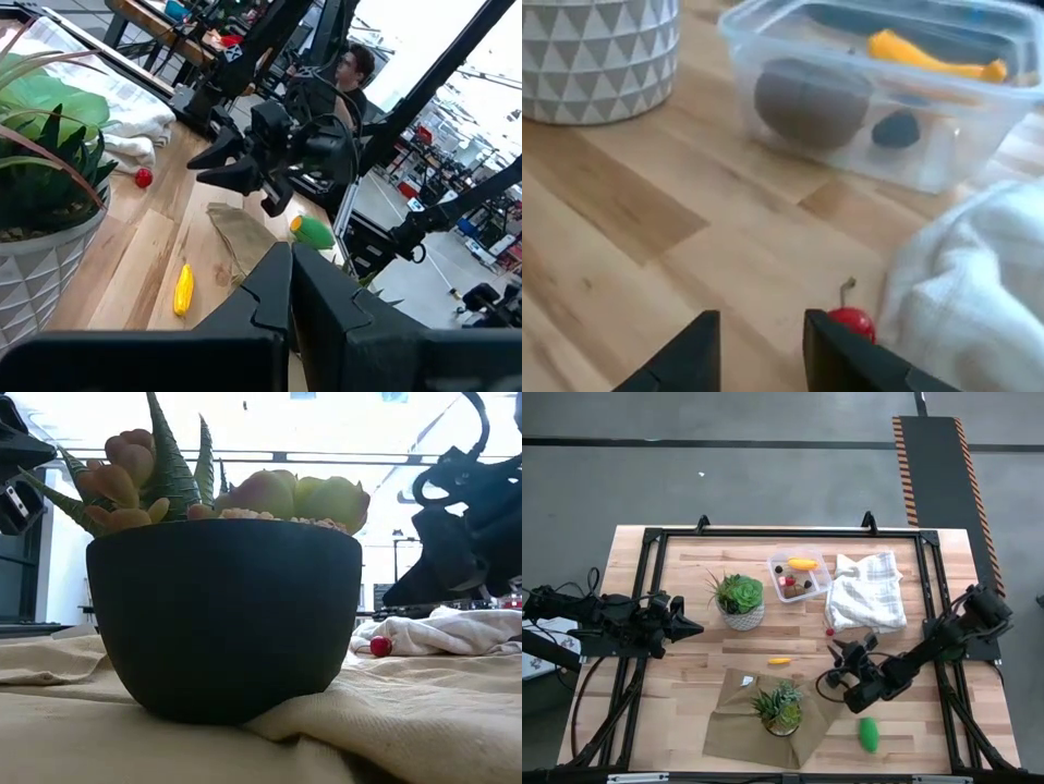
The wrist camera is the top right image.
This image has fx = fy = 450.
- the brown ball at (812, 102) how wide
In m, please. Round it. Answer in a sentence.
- For the brown ball at (812, 102), the width is 0.06 m.
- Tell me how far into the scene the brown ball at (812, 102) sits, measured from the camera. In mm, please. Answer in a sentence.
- The brown ball at (812, 102) appears at a camera distance of 236 mm.
